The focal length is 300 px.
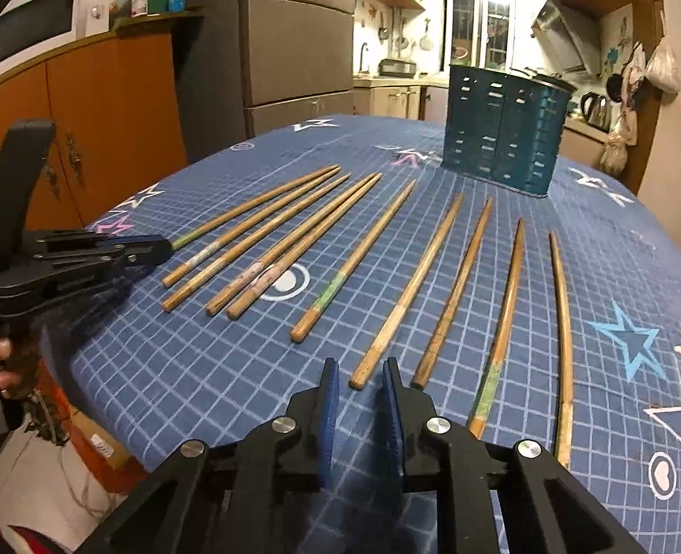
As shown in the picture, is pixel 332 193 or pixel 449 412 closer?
pixel 449 412

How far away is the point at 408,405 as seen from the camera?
0.085 meters

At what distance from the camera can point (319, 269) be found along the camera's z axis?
0.196 m

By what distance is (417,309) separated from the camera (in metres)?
0.165

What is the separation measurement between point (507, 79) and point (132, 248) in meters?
0.393

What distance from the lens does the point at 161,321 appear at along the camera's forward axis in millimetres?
162

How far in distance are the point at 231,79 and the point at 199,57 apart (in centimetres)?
19.6

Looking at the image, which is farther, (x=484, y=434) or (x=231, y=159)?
(x=231, y=159)

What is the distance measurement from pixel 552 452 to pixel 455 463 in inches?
3.09

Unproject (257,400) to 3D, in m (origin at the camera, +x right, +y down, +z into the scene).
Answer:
(-0.037, 0.054, 0.123)

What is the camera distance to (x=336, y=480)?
0.308 ft

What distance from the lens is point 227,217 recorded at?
260 millimetres

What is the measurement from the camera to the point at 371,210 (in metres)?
0.264

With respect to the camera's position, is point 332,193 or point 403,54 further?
point 403,54

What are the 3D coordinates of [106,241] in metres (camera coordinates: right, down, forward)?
(-0.175, -0.028, 0.175)

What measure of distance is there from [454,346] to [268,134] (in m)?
0.567

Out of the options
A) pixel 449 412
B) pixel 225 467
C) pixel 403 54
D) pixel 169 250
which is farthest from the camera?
pixel 403 54

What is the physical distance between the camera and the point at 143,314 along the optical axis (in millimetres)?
166

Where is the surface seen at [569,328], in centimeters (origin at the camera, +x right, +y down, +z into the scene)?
(13.4, 2.9, 13.9)

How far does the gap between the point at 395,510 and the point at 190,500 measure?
73 millimetres

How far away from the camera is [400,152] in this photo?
41.6cm

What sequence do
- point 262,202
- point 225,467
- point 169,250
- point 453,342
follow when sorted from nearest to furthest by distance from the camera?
point 225,467 → point 453,342 → point 169,250 → point 262,202

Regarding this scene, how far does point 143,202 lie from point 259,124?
1.875ft
